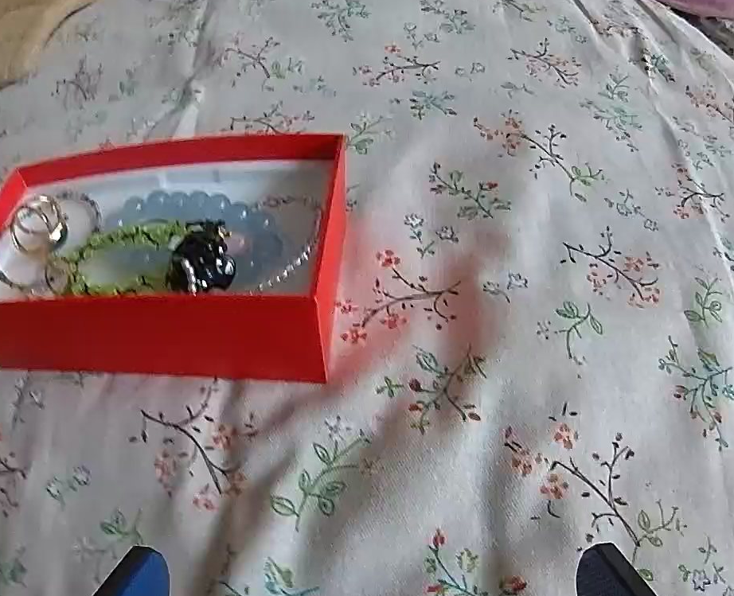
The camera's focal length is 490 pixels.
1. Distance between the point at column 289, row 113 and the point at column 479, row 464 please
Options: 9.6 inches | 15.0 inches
9.6 inches
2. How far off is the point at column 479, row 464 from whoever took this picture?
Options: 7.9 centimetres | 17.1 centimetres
17.1 centimetres
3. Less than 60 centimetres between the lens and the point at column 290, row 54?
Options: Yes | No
Yes
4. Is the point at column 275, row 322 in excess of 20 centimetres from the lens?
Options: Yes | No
No
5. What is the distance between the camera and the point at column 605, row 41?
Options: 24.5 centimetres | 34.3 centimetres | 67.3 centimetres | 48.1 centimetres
34.3 centimetres
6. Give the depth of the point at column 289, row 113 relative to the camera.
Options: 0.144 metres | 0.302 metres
0.302 metres
